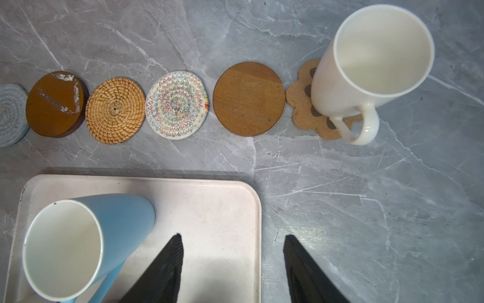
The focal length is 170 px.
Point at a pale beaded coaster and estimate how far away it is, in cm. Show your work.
Pixel: (177, 100)
Edge pixels: (147, 120), (205, 91)
Apparent size = √((205 - 147)² + (120 - 91)²) = 65 px
Real size ≈ 10.2 cm
Depth = focal length · real size / apparent size = 170 · 10.2 / 65 = 26.7 cm
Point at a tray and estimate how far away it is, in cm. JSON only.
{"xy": [210, 210], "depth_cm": 24.9}
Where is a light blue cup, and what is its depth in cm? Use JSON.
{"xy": [84, 234], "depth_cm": 20.6}
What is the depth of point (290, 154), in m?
0.25
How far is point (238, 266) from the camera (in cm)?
23.5
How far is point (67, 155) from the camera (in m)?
0.29
